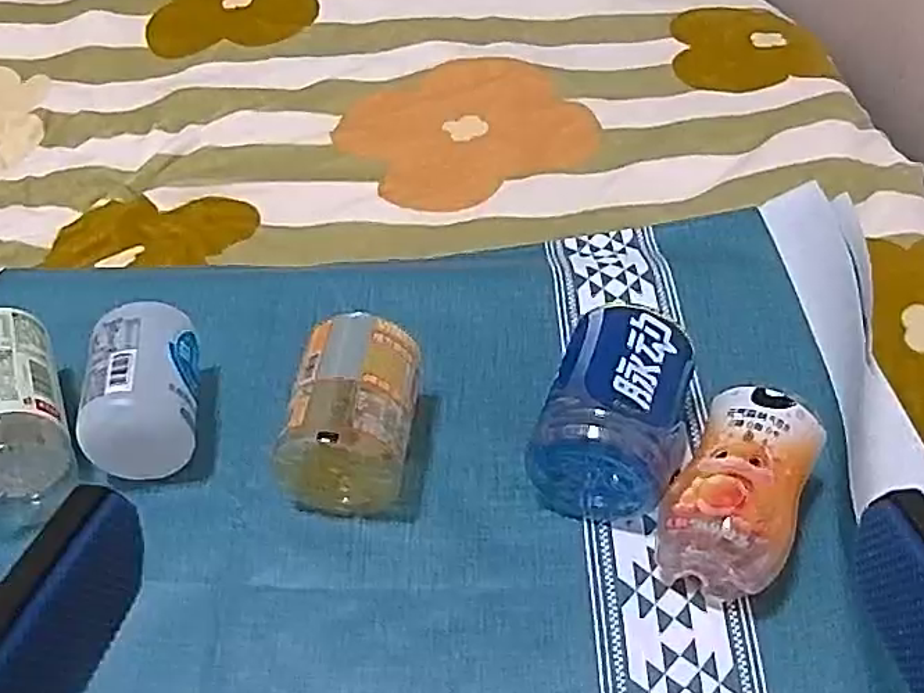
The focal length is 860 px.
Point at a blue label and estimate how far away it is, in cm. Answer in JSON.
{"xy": [630, 359], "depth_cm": 38.0}
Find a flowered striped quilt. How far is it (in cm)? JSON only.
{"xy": [400, 96], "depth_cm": 99.6}
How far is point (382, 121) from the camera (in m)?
0.963
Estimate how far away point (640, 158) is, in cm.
89.0
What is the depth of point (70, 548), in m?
0.093
